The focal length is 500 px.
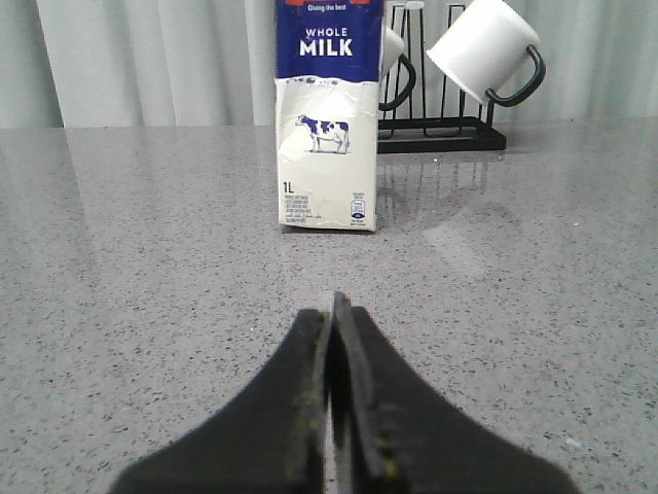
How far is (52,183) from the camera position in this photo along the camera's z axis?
0.525m

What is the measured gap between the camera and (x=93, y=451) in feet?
0.656

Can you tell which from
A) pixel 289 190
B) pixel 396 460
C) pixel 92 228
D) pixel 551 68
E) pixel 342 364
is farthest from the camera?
pixel 551 68

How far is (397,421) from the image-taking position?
0.229ft

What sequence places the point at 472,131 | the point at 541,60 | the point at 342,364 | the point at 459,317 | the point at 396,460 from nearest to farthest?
the point at 396,460 → the point at 342,364 → the point at 459,317 → the point at 541,60 → the point at 472,131

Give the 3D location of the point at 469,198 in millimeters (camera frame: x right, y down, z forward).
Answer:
(125, -23, 451)

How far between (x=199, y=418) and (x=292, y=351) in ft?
0.458

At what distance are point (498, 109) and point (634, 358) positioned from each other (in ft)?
1.867

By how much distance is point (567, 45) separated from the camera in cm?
72.6

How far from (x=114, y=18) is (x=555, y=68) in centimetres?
63.5

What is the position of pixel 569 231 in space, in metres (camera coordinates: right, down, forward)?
(0.179, 0.005, 0.379)

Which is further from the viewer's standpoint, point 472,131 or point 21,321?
point 472,131

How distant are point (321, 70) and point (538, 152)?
34.0 cm

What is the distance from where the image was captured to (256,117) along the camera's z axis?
0.764 m

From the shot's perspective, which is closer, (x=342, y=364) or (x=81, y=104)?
(x=342, y=364)

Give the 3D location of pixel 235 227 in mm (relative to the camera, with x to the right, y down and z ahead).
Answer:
(-75, 3, 402)

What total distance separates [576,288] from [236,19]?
0.604m

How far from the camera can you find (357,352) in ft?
0.310

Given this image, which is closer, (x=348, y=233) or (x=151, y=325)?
(x=151, y=325)

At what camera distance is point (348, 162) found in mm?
360

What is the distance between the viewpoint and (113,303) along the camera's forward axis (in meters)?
0.301

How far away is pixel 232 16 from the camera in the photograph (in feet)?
2.373

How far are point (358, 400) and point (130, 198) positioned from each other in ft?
1.462
